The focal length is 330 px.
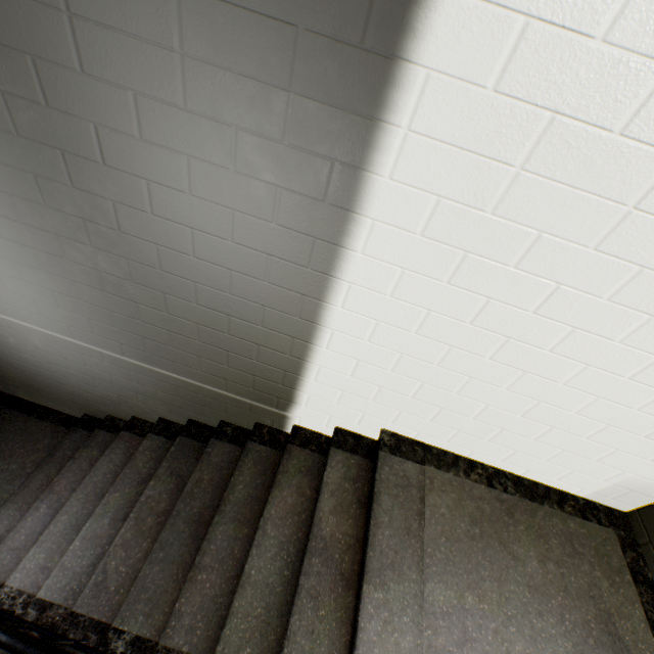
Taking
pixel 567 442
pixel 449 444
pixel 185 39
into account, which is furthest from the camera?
pixel 449 444

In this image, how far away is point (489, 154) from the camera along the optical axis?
3.58ft

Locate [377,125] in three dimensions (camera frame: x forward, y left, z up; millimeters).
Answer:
(1108, -171, 684)

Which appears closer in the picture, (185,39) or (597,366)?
(185,39)

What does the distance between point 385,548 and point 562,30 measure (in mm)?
2240

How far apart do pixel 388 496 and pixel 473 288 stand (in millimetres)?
1360

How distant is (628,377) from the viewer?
5.11 feet

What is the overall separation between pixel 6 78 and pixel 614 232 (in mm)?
2376

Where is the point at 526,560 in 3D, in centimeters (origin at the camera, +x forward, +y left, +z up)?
(194, -118, -138)

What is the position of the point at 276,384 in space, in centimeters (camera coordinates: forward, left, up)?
(227, 35, -40)

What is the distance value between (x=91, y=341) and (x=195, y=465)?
125 cm

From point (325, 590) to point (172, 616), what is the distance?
0.87 m

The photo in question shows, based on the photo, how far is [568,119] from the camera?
0.99 m

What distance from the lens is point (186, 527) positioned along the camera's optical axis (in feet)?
7.33

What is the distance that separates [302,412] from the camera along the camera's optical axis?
7.98 ft

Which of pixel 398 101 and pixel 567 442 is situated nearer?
pixel 398 101

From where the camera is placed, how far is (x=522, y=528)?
2062 mm

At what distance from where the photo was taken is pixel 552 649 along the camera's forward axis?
5.49 feet

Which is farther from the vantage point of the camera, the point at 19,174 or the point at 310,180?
the point at 19,174

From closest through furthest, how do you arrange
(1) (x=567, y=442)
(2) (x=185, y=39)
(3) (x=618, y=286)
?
(2) (x=185, y=39) → (3) (x=618, y=286) → (1) (x=567, y=442)

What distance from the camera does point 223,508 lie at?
2.21 m

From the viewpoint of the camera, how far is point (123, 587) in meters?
2.09

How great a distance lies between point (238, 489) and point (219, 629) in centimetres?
73
